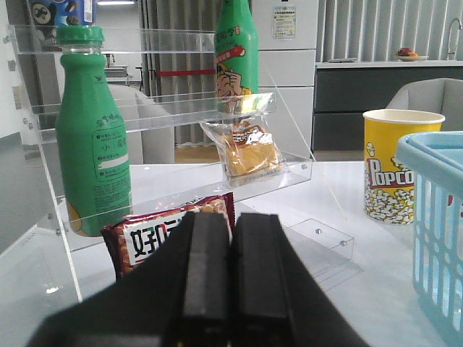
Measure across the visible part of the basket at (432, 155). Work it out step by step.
Physical size ≈ 20.2 cm
Opposite edges: (429, 132), (429, 319)
Apparent size = 319 - 132 = 187 px
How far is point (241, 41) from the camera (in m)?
0.499
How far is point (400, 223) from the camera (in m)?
0.591
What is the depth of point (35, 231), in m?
0.591
